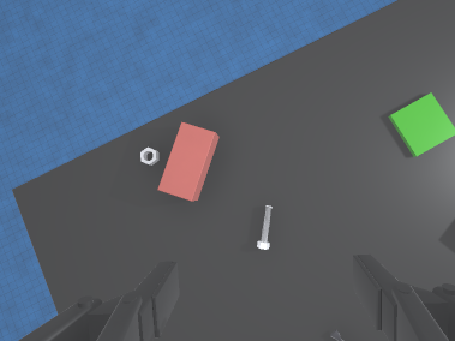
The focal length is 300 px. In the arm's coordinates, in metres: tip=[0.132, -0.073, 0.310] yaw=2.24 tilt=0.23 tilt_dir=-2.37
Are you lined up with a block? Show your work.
Block: at (189, 162)
Going straight down, the gripper lands at: (268, 222)
Gap right in the picture ≈ -0.088 m
Gap up in the picture ≈ 0.072 m
Picture right, in the arm's axes = (cos(yaw), sin(yaw)) = (cos(2.24), sin(2.24)) = (-0.620, 0.784)
Picture up, in the arm's axes = (-sin(yaw), cos(yaw)) = (-0.784, -0.620)
Move = gap right × picture right + gap up × picture up = -0.088 × (-0.620, 0.784) + 0.072 × (-0.784, -0.620) = (-0.002, -0.114) m
New position = tip + move = (0.132, -0.073) + (-0.002, -0.114) = (0.130, -0.187) m
Length of the move = √((-0.002)² + (-0.114)²) = 0.114 m
Lined up (within 0.02 m)? 0.114 ≥ 0.02, so no
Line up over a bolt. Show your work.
Bolt: at (265, 229)
Going straight down, the gripper lands at: (268, 222)
Gap right in the picture ≈ -0.003 m
Gap up in the picture ≈ -0.009 m
Picture right, in the arm's axes = (cos(yaw), sin(yaw)) = (cos(2.24), sin(2.24)) = (-0.620, 0.784)
Picture up, in the arm's axes = (-sin(yaw), cos(yaw)) = (-0.784, -0.620)
Move = gap right × picture right + gap up × picture up = -0.003 × (-0.620, 0.784) + (-0.009) × (-0.784, -0.620) = (0.009, 0.003) m
New position = tip + move = (0.132, -0.073) + (0.009, 0.003) = (0.141, -0.070) m
Length of the move = √(0.009² + 0.003²) = 0.009 m
Lined up to begin with (within 0.02 m)? 0.009 < 0.02, so yes
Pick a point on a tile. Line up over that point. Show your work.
Tile: at (423, 125)
Going straight down, the gripper lands at: (268, 222)
Gap right in the picture ≈ 0.193 m
Gap up in the picture ≈ 0.109 m
Picture right, in the arm's axes = (cos(yaw), sin(yaw)) = (cos(2.24), sin(2.24)) = (-0.620, 0.784)
Picture up, in the arm's axes = (-sin(yaw), cos(yaw)) = (-0.784, -0.620)
Move = gap right × picture right + gap up × picture up = 0.193 × (-0.620, 0.784) + 0.109 × (-0.784, -0.620) = (-0.205, 0.084) m
New position = tip + move = (0.132, -0.073) + (-0.205, 0.084) = (-0.073, 0.011) m
Length of the move = √((-0.205)² + 0.084²) = 0.222 m
Lined up to begin with (within 0.02 m)? 0.222 ≥ 0.02, so no
